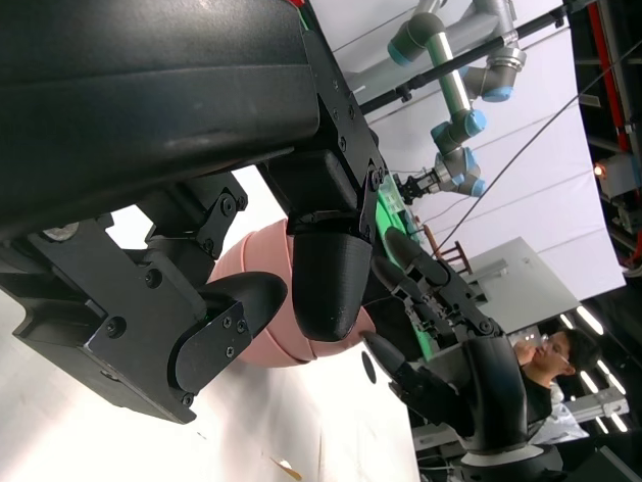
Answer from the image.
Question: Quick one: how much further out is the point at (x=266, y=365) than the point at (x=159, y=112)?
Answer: 259 millimetres

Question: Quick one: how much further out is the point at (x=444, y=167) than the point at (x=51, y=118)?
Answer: 1515 millimetres

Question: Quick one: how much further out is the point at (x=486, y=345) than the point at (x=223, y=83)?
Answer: 189 millimetres

